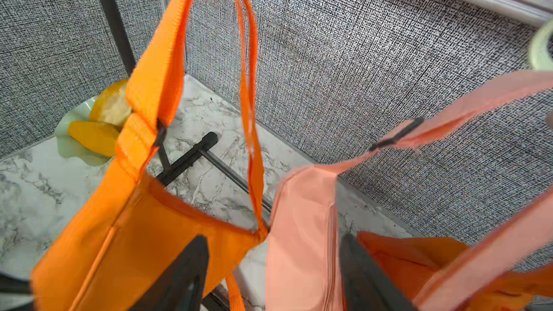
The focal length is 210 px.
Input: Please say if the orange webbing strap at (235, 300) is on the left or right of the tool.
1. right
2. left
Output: 2. left
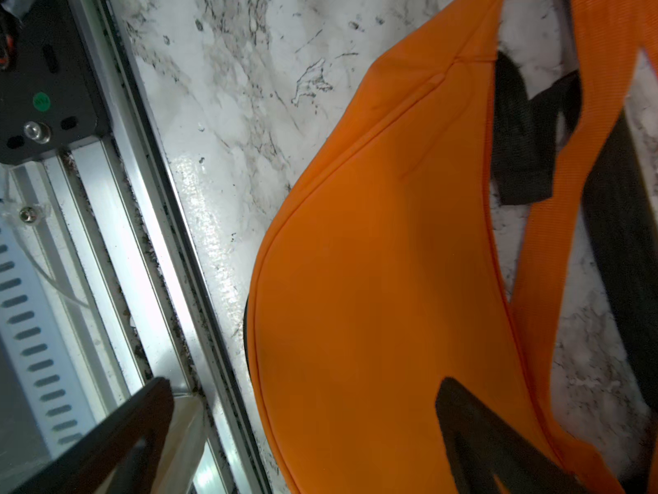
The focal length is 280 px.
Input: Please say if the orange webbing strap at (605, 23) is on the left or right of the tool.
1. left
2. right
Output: 2. right
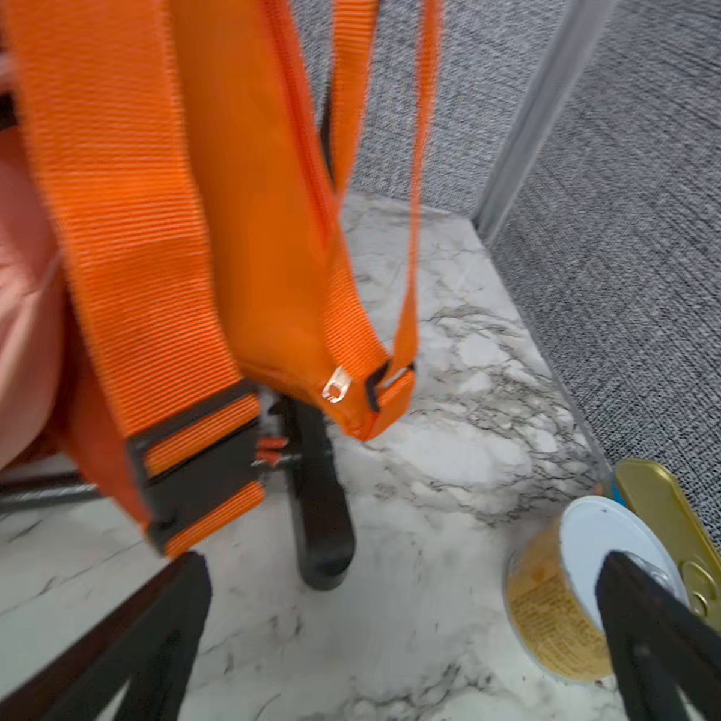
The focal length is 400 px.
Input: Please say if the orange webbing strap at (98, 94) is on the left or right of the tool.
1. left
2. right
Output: 1. left
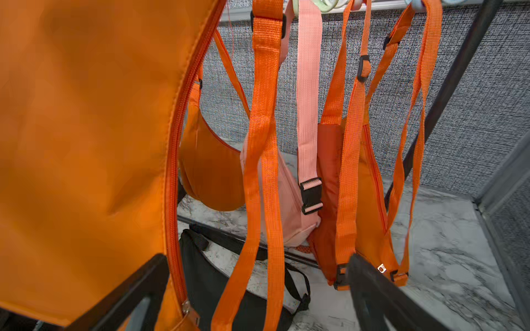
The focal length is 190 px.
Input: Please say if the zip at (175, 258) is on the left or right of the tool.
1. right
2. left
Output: 2. left
